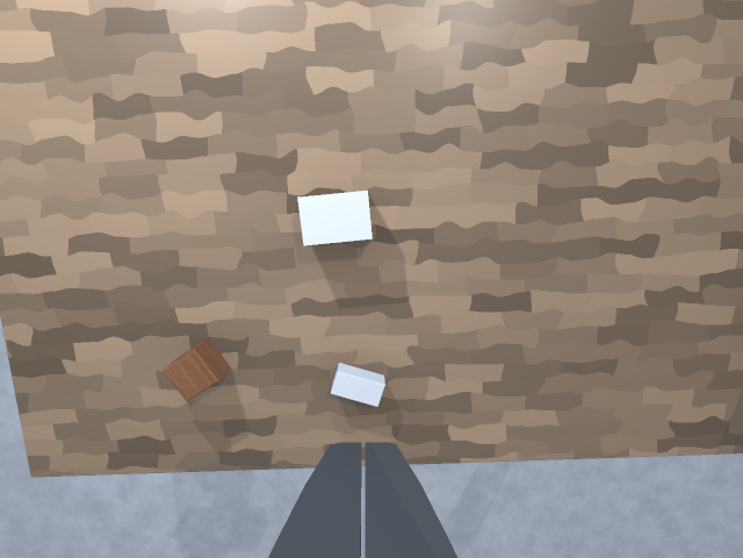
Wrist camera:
how far is the cube at (197,370) in front of gripper along the direction its pointing
Report lengths in centimetres. Use a full sentence.
The approach-axis offset between the TCP and the cube at (197,370) is 27.3 cm.
Is the gripper currently to the right of the cube at (197,370), so that it must move left?
Yep
What about the block at (358,385), within 13 cm of the jaw tips?
Nope
Gripper fingertips — closer to the block at (334,217) or point (143,105)? Use a full sentence.
Comparing the block at (334,217) with point (143,105), the fingertips are nearer to the block at (334,217).
